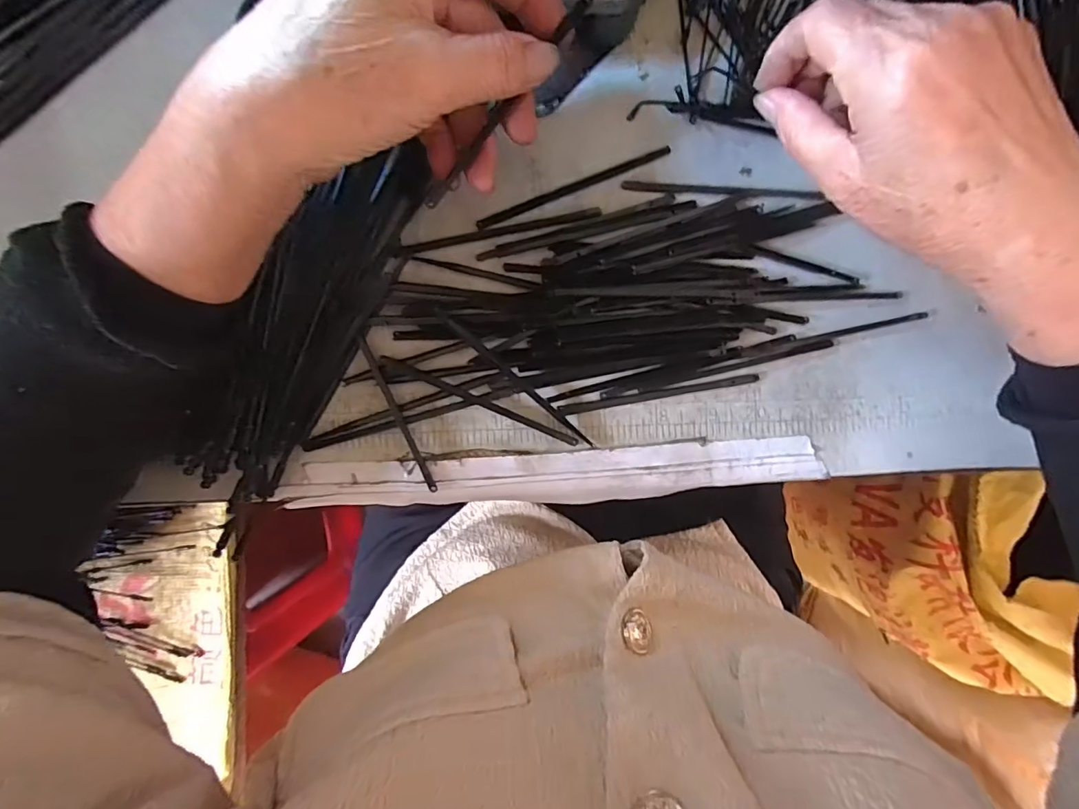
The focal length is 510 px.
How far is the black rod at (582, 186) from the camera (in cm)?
24.8
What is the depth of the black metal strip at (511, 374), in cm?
24.2
